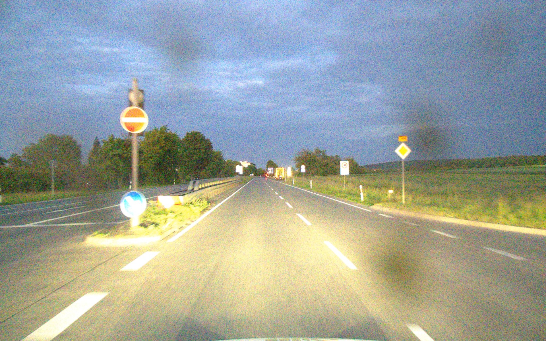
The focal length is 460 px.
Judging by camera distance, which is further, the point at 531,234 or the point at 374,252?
the point at 531,234

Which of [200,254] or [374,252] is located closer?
[200,254]

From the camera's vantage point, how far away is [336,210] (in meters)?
20.0

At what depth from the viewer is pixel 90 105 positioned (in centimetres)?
1084

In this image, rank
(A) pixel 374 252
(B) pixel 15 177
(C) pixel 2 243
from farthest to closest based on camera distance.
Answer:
(B) pixel 15 177 > (C) pixel 2 243 > (A) pixel 374 252

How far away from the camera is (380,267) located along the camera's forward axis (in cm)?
765

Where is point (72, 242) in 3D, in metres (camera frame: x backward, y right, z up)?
(-9.86, -4.39, -1.53)

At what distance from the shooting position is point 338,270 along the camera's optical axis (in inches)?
287

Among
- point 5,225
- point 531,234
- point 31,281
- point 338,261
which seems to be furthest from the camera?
point 5,225

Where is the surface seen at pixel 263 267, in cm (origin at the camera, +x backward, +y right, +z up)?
(-741, -23, -154)

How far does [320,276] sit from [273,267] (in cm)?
93

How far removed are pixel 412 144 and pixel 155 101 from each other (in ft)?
47.8

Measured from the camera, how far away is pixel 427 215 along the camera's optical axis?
17.6 metres

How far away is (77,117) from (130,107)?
1.20m

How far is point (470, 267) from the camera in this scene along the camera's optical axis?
7733 mm

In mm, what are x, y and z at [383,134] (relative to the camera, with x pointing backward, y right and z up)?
(-22392, 5177, 1539)

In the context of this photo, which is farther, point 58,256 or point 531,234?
point 531,234

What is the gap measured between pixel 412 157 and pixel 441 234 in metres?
10.7

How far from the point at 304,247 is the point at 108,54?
617 centimetres

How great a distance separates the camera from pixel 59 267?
7169 mm

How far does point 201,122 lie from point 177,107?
657mm

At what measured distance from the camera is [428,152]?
2198 cm

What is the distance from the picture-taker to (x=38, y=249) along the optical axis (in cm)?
906
